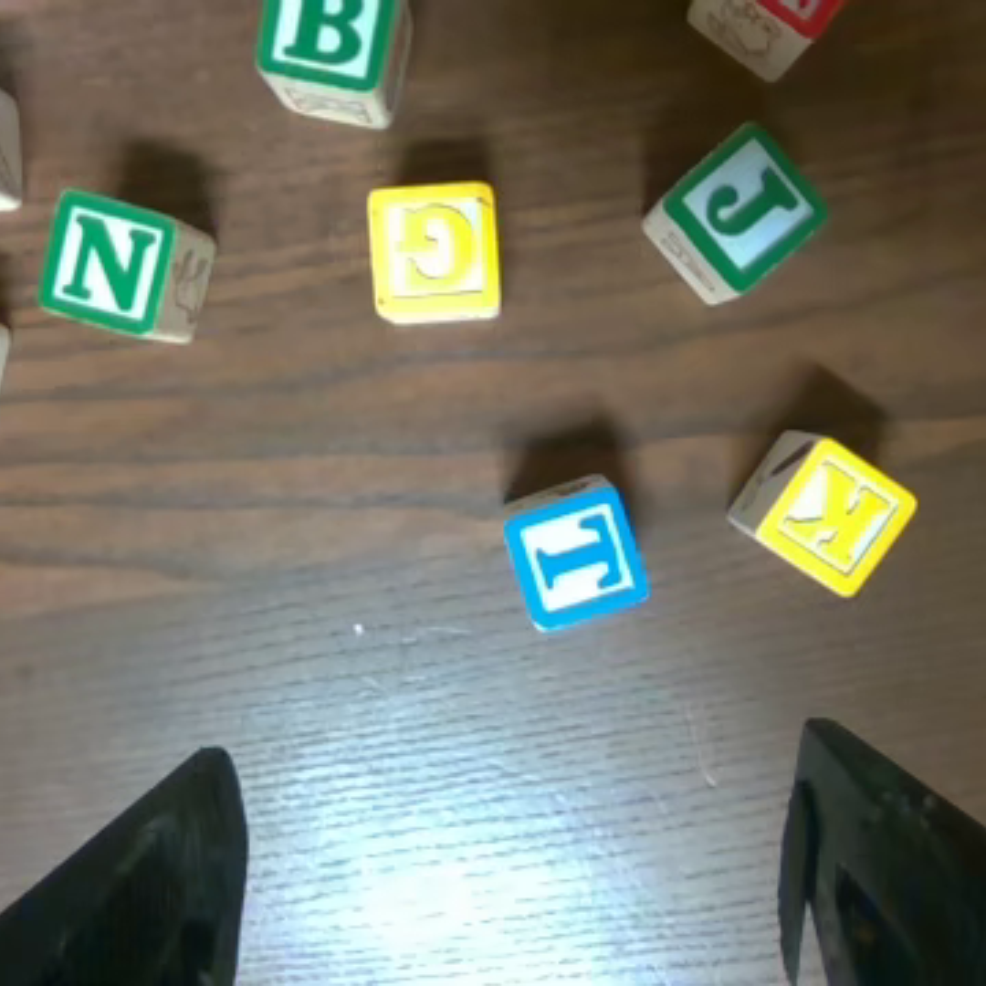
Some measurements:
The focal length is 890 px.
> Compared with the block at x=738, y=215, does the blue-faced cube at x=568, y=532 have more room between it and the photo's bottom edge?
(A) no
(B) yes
A
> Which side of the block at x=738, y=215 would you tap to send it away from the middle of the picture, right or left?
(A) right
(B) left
B
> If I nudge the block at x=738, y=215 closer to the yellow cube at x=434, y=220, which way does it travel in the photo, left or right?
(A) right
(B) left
B
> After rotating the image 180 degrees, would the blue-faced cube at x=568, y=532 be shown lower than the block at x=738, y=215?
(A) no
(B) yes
A
